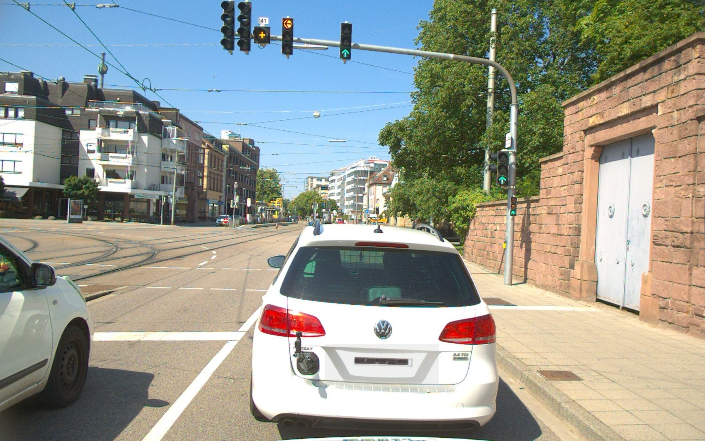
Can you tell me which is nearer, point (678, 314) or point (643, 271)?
point (678, 314)

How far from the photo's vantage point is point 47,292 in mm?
4364

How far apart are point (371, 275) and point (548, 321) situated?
5789 millimetres

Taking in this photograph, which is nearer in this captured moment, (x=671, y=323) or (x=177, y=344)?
(x=177, y=344)

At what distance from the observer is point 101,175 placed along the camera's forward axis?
69.8 m

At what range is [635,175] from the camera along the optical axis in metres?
10.2

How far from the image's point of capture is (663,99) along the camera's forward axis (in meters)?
8.85

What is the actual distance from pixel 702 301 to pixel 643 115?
10.4 ft

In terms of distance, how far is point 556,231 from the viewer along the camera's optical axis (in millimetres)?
13172

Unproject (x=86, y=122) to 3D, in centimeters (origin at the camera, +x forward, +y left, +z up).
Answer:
(6976, 3199, 1062)

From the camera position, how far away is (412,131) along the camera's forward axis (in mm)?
26239

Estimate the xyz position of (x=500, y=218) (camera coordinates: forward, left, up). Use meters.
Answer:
(18.10, -4.34, -0.05)

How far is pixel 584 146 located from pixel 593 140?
0.31m

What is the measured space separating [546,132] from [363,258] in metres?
18.5

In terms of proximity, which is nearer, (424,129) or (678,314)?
(678,314)

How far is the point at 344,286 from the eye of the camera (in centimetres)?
369

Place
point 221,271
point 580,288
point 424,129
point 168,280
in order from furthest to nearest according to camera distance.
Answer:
1. point 424,129
2. point 221,271
3. point 168,280
4. point 580,288

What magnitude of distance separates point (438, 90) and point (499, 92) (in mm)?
3460

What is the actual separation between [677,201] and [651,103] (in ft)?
5.59

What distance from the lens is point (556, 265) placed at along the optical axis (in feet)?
43.0

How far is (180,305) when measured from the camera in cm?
970

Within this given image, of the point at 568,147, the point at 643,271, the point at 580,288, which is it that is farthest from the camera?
the point at 568,147

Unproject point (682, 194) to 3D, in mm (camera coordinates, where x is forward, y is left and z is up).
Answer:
(8252, -4515, 296)
